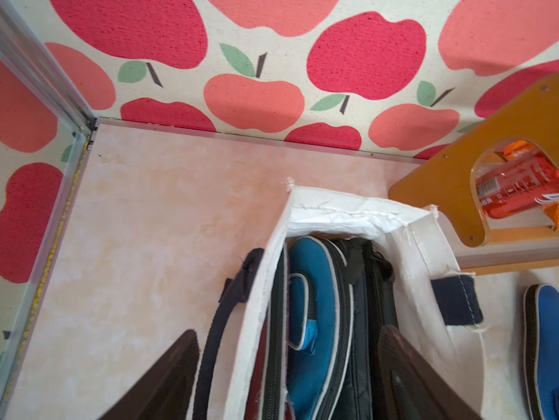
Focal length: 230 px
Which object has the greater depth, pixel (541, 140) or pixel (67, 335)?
Pixel (67, 335), it's more distant.

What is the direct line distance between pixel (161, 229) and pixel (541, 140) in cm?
Somewhere around 53 cm.

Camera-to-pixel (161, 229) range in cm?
Somewhere near 41 cm.

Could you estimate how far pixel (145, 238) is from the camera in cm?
Pixel (145, 238) sits about 40 cm away.

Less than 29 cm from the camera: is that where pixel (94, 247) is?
Nope

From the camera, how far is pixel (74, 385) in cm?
Maybe 33 cm.

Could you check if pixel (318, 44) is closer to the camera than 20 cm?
Nope

